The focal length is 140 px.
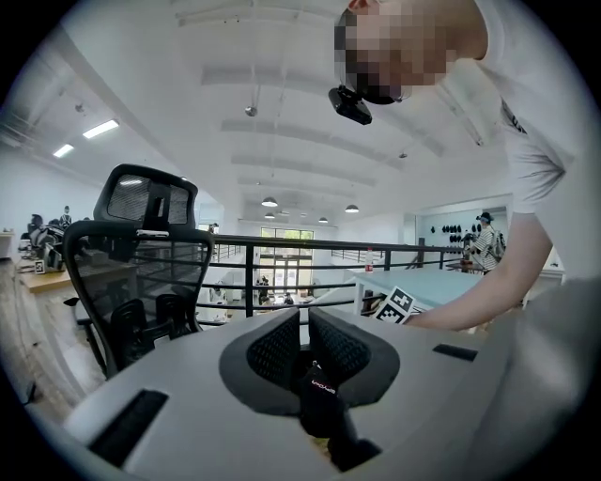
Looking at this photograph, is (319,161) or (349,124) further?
(319,161)

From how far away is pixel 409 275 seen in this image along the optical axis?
1050 mm

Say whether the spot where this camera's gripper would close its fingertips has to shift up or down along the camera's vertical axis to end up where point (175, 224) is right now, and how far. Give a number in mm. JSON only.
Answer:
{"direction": "up", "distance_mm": 98}

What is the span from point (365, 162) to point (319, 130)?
201.7cm

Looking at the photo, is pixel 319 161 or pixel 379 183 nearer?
pixel 319 161

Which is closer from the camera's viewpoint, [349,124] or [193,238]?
[193,238]

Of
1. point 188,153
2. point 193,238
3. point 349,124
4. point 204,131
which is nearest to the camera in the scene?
point 193,238

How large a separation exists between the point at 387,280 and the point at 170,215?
1.25 meters

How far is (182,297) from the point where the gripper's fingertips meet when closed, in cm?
63.3

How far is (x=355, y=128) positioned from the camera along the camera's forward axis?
9.005ft

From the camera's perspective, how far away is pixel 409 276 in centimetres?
101.3

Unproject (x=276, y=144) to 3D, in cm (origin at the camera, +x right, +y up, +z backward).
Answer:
(-69.6, 267.1, -352.1)

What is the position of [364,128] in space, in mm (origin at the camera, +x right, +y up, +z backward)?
(1499, 2625, -2681)

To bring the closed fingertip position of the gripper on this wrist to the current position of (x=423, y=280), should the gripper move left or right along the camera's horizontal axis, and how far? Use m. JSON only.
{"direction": "right", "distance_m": 0.936}

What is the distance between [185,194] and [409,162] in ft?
17.76

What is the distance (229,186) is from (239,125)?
2.53 meters

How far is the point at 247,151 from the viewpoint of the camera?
380.8cm

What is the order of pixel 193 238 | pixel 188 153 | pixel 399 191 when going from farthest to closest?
pixel 399 191
pixel 188 153
pixel 193 238

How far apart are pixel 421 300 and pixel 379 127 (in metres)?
3.72

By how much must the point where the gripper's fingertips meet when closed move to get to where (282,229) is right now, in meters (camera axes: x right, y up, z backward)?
(-0.999, 0.543, -7.161)

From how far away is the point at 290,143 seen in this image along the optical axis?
3478 mm

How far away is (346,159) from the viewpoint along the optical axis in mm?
4066

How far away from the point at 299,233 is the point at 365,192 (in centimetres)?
384.2

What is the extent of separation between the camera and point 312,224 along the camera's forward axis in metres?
7.58

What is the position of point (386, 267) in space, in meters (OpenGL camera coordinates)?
(0.920, -0.305, -1.387)

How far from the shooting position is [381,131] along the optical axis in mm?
2673

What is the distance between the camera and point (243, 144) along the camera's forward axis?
3427 millimetres
